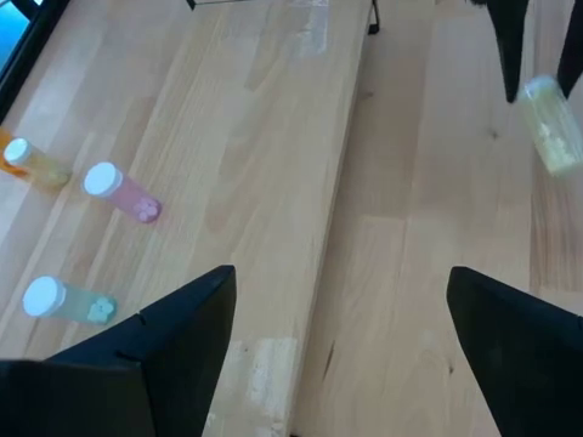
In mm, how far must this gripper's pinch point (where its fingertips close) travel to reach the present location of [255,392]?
184

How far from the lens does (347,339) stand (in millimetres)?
303

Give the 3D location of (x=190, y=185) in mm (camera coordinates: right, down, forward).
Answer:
(-88, -29, 345)

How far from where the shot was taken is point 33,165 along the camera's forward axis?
413mm

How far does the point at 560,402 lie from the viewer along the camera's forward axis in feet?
0.211

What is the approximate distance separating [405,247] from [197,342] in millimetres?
263

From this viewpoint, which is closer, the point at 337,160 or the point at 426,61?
the point at 337,160

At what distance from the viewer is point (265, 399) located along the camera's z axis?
0.846 ft

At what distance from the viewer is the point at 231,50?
0.394 meters

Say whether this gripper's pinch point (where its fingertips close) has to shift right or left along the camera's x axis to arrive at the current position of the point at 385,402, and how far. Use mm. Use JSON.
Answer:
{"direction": "right", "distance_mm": 54}

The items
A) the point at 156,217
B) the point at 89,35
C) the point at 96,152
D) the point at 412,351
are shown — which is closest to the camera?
the point at 412,351

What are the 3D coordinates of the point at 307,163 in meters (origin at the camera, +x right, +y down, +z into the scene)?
(0.014, -0.045, 0.321)

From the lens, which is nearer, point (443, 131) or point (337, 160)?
point (337, 160)

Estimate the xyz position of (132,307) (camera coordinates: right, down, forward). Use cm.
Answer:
(-12.5, 7.1, 31.3)

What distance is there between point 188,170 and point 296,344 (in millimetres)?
180

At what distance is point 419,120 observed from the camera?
36.0 centimetres

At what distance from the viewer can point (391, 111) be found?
0.372m

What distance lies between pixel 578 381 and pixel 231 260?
0.860ft

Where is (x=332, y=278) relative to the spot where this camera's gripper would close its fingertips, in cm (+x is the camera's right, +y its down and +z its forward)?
(2.0, 2.9, 21.5)

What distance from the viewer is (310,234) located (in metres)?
0.296

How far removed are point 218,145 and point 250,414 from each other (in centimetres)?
22.0

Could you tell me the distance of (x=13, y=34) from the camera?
59.6 centimetres

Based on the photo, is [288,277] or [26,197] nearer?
[288,277]

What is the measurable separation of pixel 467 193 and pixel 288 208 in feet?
0.489

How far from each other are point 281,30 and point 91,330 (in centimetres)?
32.0

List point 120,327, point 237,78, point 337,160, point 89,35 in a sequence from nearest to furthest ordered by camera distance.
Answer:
point 120,327, point 337,160, point 237,78, point 89,35

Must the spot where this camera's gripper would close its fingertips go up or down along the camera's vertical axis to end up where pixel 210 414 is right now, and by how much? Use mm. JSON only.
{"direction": "down", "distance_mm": 112}
